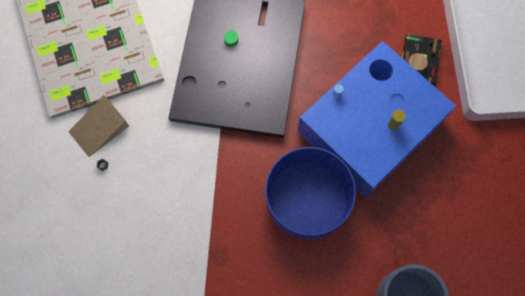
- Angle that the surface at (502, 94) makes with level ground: 0 degrees
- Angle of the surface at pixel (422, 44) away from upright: 90 degrees
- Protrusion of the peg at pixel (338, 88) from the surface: 1.7 cm
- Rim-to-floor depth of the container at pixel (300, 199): 5.1 cm
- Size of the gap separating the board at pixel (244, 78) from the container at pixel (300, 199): 3.4 cm
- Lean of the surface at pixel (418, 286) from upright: 90 degrees
